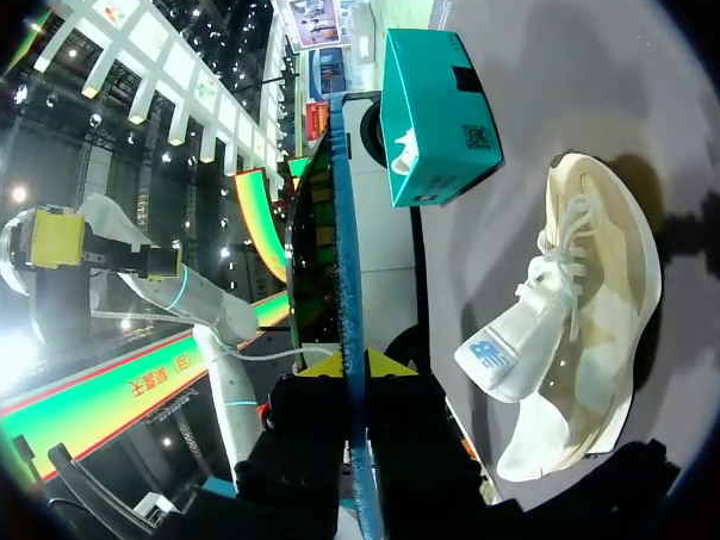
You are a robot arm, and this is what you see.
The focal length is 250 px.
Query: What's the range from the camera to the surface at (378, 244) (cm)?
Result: 255.0 centimeters
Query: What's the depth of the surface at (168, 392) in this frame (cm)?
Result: 409.1 centimeters
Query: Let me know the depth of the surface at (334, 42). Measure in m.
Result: 5.096 meters
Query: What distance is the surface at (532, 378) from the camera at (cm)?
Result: 12.3 centimeters
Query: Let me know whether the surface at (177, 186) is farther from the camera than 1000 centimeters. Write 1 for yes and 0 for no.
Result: 0
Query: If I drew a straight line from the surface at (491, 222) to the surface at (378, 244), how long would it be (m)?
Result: 2.162 meters
